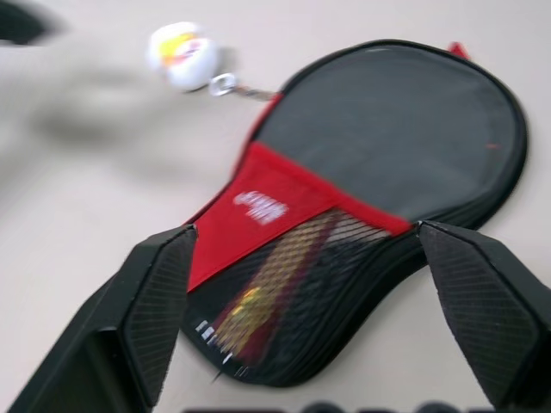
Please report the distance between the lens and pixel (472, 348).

Close to 3.1 inches.

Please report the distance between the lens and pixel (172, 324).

Close to 3.2 inches.

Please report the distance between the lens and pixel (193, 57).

Close to 12.4 inches.

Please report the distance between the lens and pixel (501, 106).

Close to 9.5 inches.

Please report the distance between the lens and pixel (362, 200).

Close to 8.6 inches.

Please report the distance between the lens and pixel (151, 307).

Close to 2.7 inches.

